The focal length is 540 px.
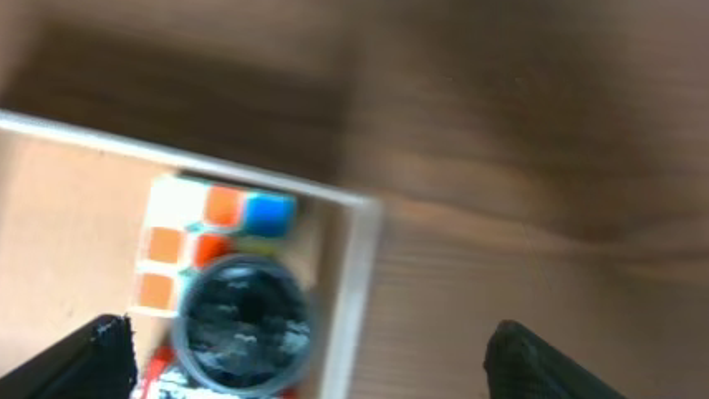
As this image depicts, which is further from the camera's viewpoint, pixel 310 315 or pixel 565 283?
pixel 565 283

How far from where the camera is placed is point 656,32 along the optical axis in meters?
0.32

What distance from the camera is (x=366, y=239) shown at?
0.29 metres

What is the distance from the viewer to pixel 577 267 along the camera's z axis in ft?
1.02

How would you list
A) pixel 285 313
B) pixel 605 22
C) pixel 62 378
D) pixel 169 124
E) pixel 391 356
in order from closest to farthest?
pixel 62 378, pixel 285 313, pixel 169 124, pixel 391 356, pixel 605 22

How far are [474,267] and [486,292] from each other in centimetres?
1.5

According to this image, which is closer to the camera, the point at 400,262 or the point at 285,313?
the point at 285,313

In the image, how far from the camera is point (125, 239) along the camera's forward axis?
0.26m

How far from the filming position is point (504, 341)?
0.311 ft

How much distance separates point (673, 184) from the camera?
322mm

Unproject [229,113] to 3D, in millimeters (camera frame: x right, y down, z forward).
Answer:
(-66, -45, 276)

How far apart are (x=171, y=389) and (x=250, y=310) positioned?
0.174 feet

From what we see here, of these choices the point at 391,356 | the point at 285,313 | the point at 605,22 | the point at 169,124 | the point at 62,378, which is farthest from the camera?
the point at 605,22

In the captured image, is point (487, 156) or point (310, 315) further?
point (487, 156)

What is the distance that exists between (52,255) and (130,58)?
0.11 meters

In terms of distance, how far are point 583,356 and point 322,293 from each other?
5.86 inches

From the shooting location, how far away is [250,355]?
19.8 cm

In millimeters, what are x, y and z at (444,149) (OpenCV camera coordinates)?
(48, -27, 297)

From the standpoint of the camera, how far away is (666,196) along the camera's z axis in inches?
12.63

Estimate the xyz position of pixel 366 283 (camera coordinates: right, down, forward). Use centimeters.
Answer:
(0.6, 4.4, 29.0)

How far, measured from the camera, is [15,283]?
25.4 cm

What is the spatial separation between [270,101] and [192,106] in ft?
0.13

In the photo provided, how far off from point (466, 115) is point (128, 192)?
18.4 centimetres
